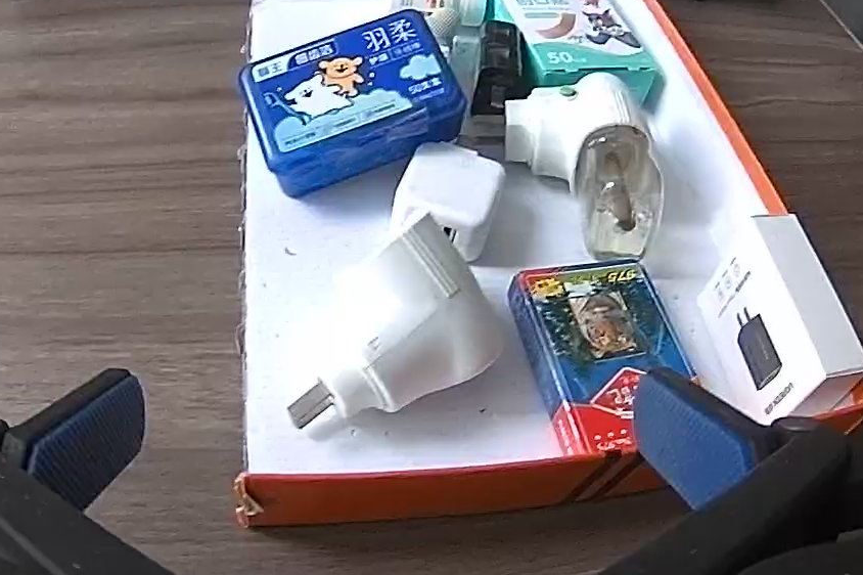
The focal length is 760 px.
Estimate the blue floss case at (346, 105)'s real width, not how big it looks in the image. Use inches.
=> 3.4 in
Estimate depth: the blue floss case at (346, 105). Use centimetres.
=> 31.8 cm
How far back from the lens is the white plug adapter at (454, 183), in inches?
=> 12.3 in
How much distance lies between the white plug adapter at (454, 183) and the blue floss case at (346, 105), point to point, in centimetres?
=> 5.6 cm
